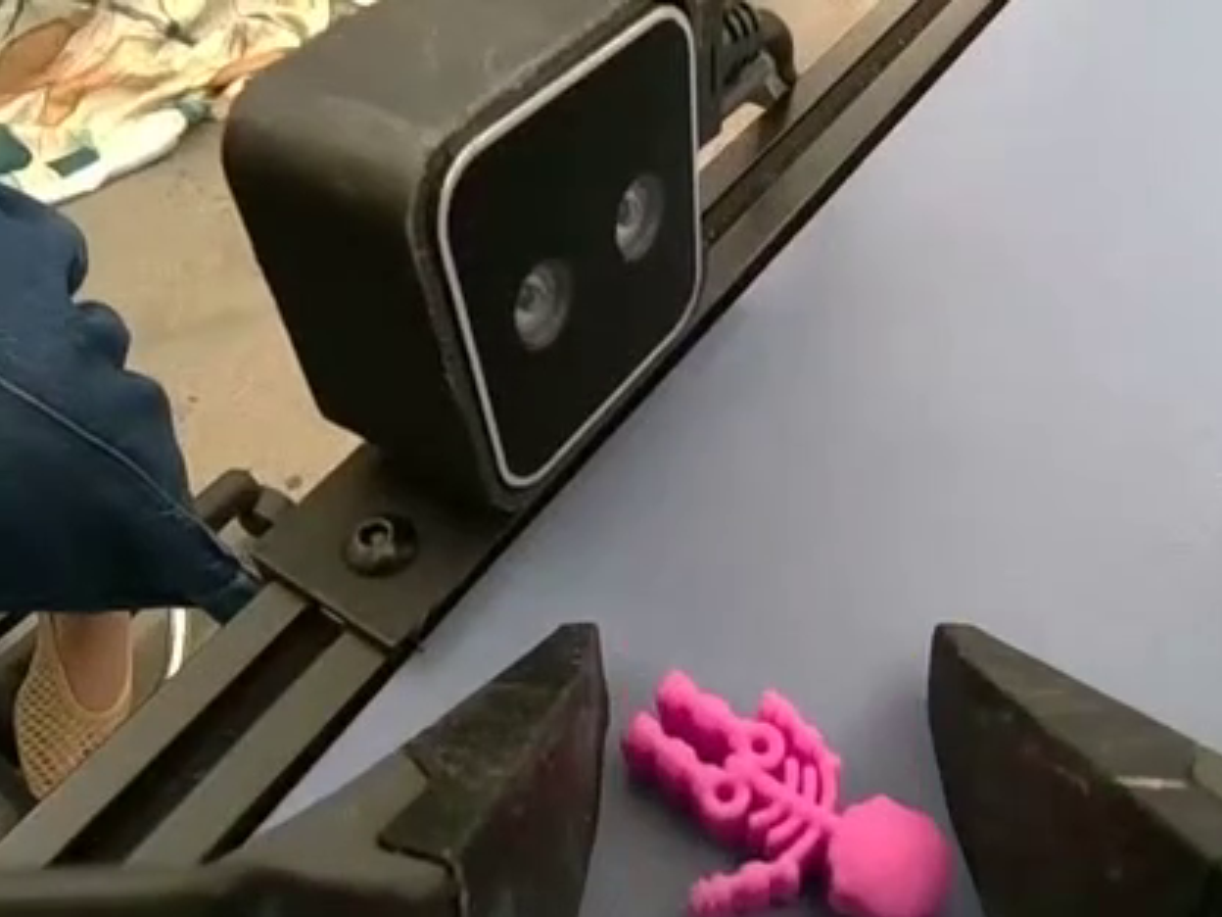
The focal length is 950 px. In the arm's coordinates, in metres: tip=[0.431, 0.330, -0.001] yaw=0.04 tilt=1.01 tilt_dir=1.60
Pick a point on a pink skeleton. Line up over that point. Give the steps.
Pink skeleton: at (782, 815)
Going straight down, the gripper lands at: (767, 698)
Gap right in the picture ≈ 0.000 m
Gap up in the picture ≈ -0.018 m
Picture right, in the arm's axes = (cos(yaw), sin(yaw)) = (cos(0.04), sin(0.04)) = (0.999, 0.040)
Picture up, in the arm's axes = (-sin(yaw), cos(yaw)) = (-0.040, 0.999)
Move = gap right · picture right + gap up · picture up = 0.000 · (0.999, 0.040) + (-0.018) · (-0.040, 0.999) = (0.001, -0.018) m
New position = tip + move = (0.431, 0.330) + (0.001, -0.018) = (0.432, 0.312) m
Distance to move = √(0.001² + (-0.018)²) = 0.018 m
Lined up already (within 0.02 m)? 0.018 < 0.02, so yes
